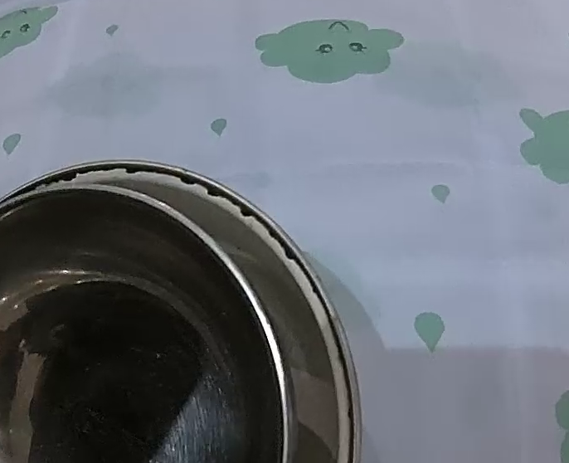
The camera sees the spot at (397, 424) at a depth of 0.172m.
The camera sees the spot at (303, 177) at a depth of 0.212m.
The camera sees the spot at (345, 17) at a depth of 0.245m.
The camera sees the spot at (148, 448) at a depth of 0.145m.
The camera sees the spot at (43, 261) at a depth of 0.151m.
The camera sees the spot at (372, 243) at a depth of 0.198m.
